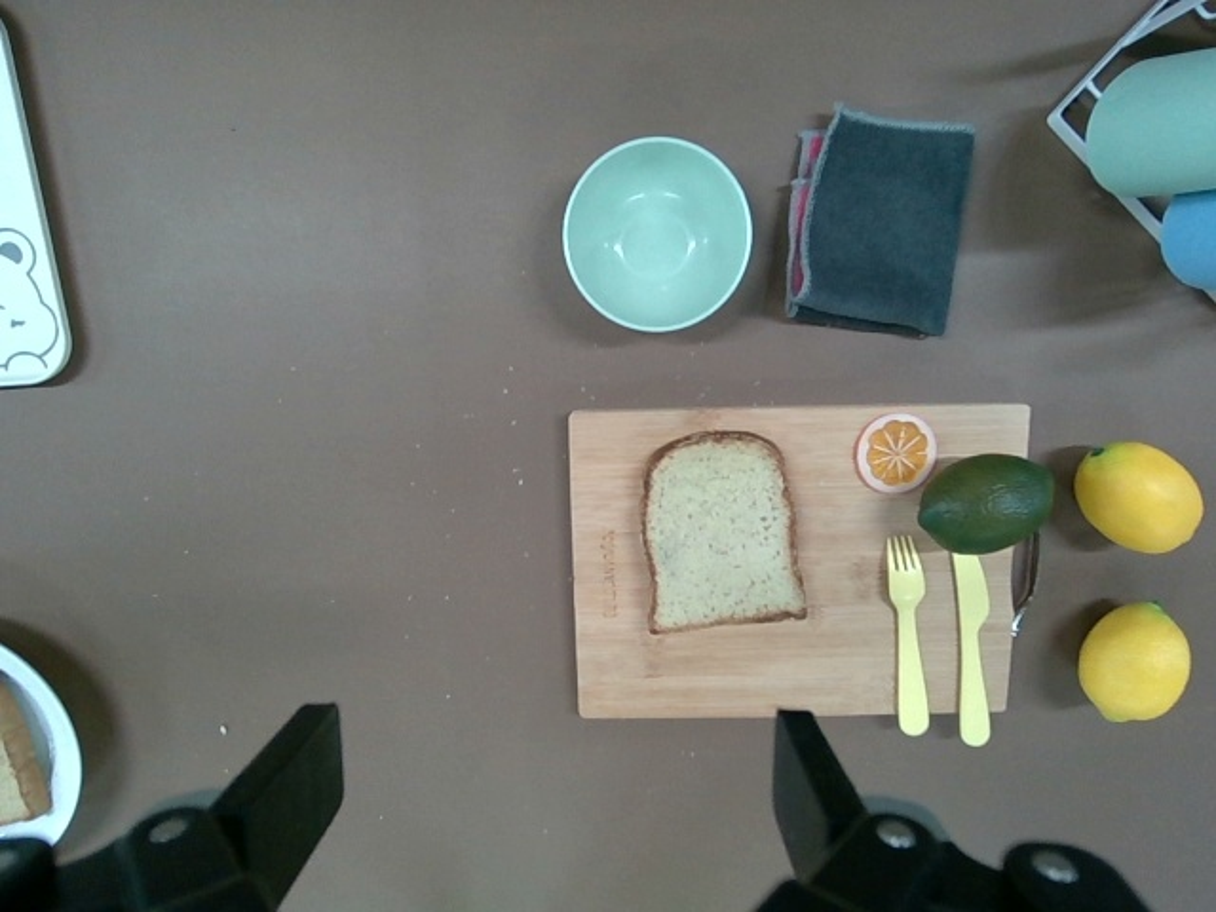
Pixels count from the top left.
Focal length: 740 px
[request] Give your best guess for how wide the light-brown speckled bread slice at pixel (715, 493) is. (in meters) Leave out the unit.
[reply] 0.110
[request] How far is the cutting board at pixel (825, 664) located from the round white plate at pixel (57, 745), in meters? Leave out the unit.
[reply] 0.596
